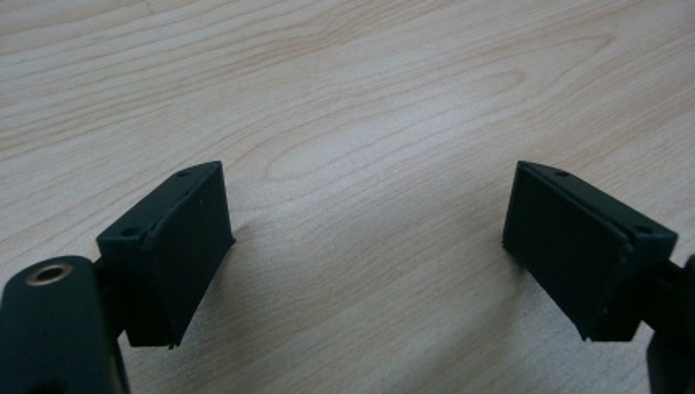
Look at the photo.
- pixel (268, 276) camera depth: 91 millimeters
- dist pixel (131, 158) to pixel (338, 201): 66 millimeters
- sensor-to-pixel (249, 240) distance: 96 millimeters
- distance from camera to pixel (131, 158): 109 millimeters
- pixel (371, 192) depth from viewpoint: 104 millimeters
- true distance pixel (249, 240) to pixel (379, 142): 50 millimeters
